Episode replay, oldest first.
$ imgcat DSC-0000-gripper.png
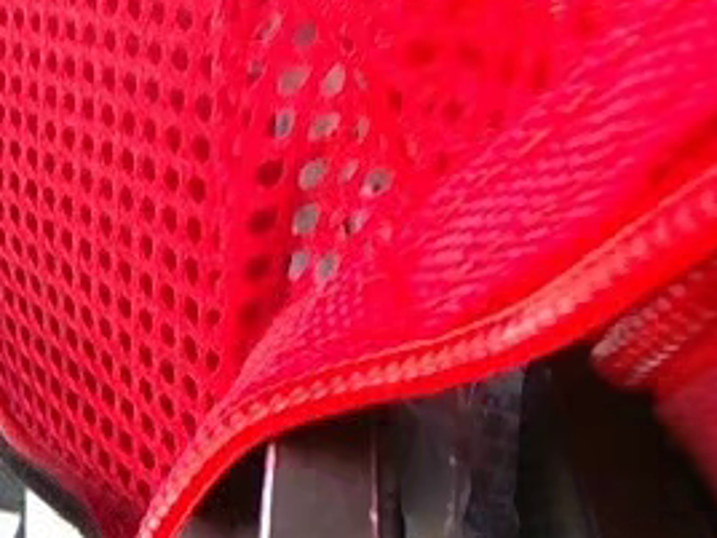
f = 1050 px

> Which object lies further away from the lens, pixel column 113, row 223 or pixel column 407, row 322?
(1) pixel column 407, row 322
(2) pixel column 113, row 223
2
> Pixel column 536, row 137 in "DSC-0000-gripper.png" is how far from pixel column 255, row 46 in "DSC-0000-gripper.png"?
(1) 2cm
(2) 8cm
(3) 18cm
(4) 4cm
4
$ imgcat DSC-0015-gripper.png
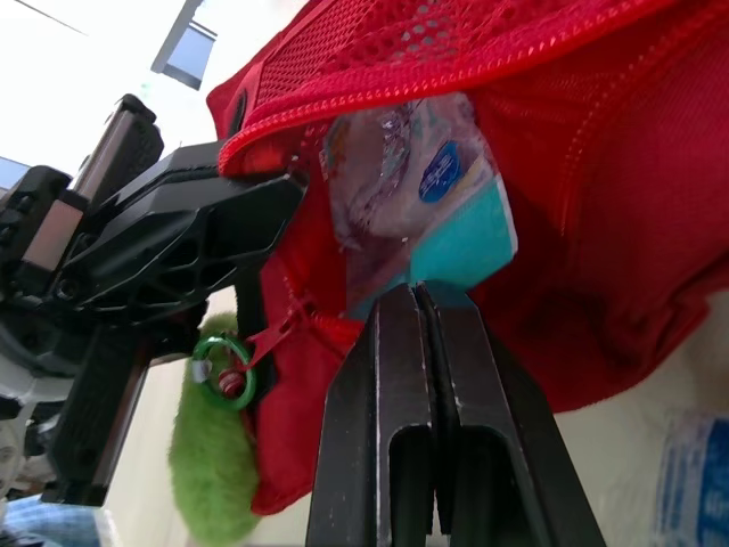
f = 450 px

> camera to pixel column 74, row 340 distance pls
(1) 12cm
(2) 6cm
1
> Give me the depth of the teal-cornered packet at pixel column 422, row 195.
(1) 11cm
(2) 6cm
1
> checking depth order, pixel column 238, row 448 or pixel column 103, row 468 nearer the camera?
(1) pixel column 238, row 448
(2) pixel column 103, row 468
2
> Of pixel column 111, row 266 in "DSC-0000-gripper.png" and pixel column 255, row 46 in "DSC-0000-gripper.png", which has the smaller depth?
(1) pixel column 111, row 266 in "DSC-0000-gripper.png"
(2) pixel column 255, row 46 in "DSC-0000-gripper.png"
2
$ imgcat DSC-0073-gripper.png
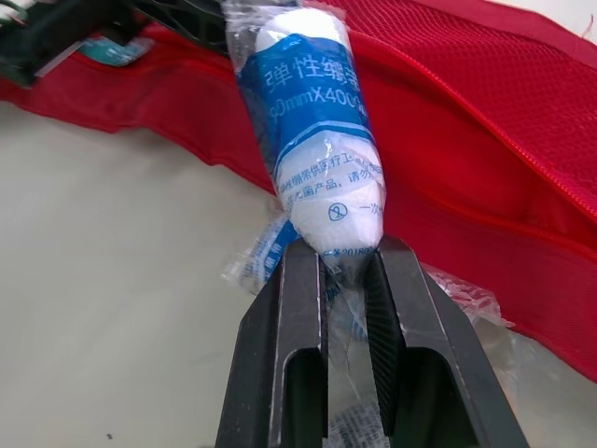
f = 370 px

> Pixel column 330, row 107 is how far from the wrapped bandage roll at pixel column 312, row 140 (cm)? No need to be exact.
1cm
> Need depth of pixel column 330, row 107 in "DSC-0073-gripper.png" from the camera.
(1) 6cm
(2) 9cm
2
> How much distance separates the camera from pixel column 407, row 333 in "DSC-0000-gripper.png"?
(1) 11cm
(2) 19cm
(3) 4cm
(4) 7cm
4
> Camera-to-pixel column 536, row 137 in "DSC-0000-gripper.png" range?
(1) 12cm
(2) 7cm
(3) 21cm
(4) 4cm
2
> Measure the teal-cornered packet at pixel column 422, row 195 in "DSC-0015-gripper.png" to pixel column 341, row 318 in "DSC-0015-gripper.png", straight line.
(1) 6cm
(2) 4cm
2
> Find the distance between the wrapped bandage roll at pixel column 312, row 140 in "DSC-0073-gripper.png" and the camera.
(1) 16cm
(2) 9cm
2
